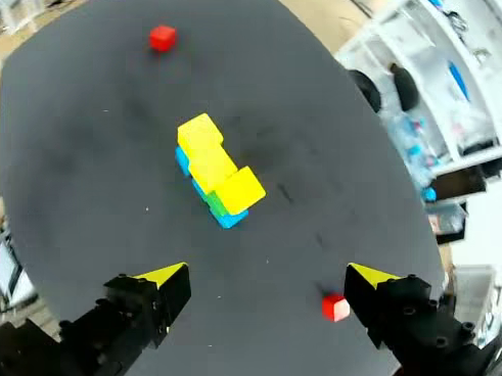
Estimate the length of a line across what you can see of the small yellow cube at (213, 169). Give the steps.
True span ≈ 3.3 cm
Endpoints: (199, 150), (222, 182)
Apparent span = sqrt((222 - 199)^2 + (182 - 150)^2) = 39 px
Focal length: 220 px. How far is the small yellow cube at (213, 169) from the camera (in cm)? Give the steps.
Distance = focal length * true span / apparent span = 220 * 3.3 / 39 = 18.6 cm
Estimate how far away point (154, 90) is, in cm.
24.4
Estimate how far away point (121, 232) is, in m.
0.202
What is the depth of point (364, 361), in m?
0.307
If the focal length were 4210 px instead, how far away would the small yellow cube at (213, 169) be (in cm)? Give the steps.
Distance = focal length * true span / apparent span = 4210 * 3.3 / 39 = 356.2 cm
